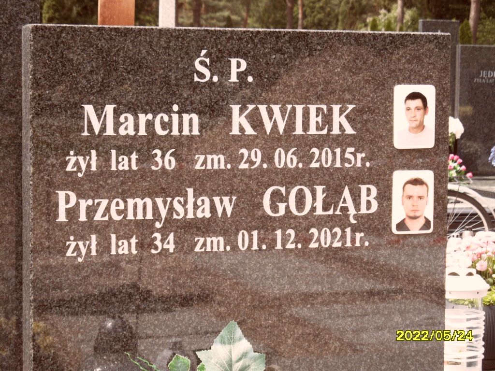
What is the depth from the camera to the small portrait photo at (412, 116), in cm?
269.8
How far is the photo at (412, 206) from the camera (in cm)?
271.0
